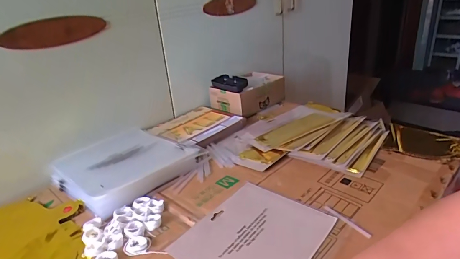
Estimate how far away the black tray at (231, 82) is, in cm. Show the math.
Opposite edges: (212, 79), (246, 86)
Actual size ≈ 9.2 cm
Size in the image = sqrt((246 - 212)^2 + (86 - 79)^2) = 35 px
Focal length ≈ 320 px
Distance from the camera = focal length * actual size / size in the image = 320 * 9.2 / 35 = 84.1 cm
